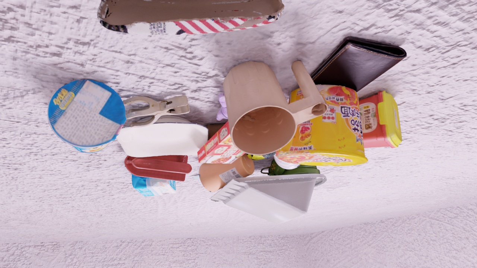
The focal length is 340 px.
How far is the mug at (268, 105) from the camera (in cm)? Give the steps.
Edge pixels: (226, 107), (327, 107)
Real span ≈ 13.3 cm
Span in the image = 327 − 226 = 101 px
Depth = focal length × real span / span in the image = 340 × 13.3 / 101 = 44.8 cm
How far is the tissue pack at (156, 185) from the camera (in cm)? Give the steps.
Edge pixels: (132, 184), (175, 190)
Real span ≈ 11.2 cm
Span in the image = √((175 − 132)² + (190 − 184)²) = 43 px
Depth = focal length × real span / span in the image = 340 × 11.2 / 43 = 88.6 cm
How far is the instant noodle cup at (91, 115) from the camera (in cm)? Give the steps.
Edge pixels: (47, 115), (125, 115)
Real span ≈ 11.7 cm
Span in the image = 125 − 47 = 78 px
Depth = focal length × real span / span in the image = 340 × 11.7 / 78 = 51.0 cm
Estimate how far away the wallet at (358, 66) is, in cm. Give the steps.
Edge pixels: (311, 76), (406, 52)
Real span ≈ 14.2 cm
Span in the image = √((406 − 311)² + (76 − 52)²) = 98 px
Depth = focal length × real span / span in the image = 340 × 14.2 / 98 = 49.3 cm
